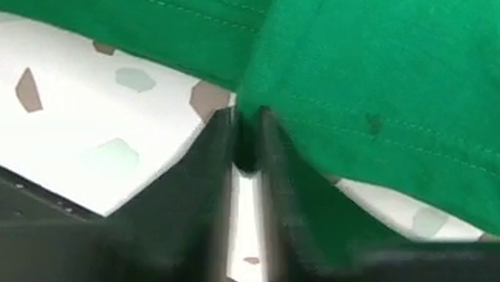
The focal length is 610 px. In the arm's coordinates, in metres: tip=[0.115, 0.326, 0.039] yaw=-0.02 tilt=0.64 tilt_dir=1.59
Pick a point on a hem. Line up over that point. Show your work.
Hem: at (393, 121)
Going straight down, the gripper lands at: (245, 122)
Error right in the image: about 0.041 m
Error up in the image: about -0.006 m
Image right, in the arm's axes = (cos(yaw), sin(yaw)) = (cos(-0.02), sin(-0.02)) = (1.000, -0.020)
Image up, in the arm's axes = (-sin(yaw), cos(yaw)) = (0.020, 1.000)
Move = error right * image right + error up * image up = 0.041 * (1.000, -0.020) + (-0.006) * (0.020, 1.000) = (0.041, -0.007) m
New position = tip + move = (0.115, 0.326) + (0.041, -0.007) = (0.156, 0.319) m
Length of the move = sqrt(0.041^2 + (-0.007)^2) = 0.042 m
Lined up before the move (within 0.02 m)? 0.042 >= 0.02, so no
